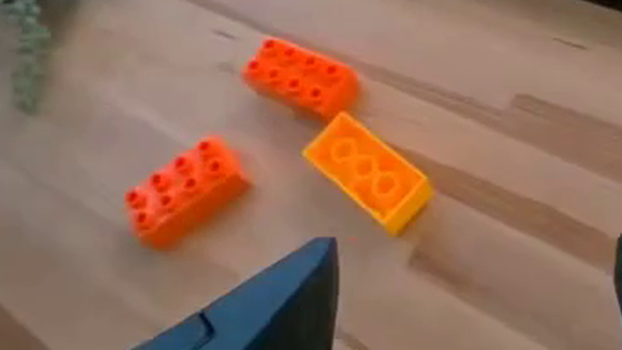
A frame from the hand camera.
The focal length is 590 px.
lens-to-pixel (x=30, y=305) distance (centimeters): 38.1
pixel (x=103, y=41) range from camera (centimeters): 45.7
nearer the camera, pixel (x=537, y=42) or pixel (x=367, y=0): pixel (x=537, y=42)
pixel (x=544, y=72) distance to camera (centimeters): 31.5
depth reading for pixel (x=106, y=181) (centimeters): 39.9
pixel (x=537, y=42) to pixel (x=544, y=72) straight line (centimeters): 2.1
